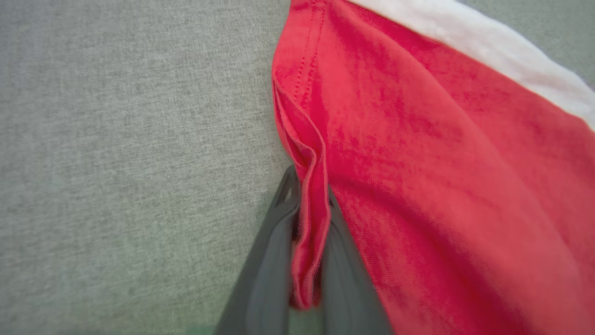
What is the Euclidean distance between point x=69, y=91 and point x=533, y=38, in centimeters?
28.2 centimeters
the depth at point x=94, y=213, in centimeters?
8.5 centimeters
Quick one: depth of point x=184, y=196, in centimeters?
9.1 centimeters
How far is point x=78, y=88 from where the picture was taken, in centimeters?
9.8 centimeters
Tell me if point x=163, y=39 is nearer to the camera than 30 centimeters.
yes
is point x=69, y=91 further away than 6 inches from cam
no
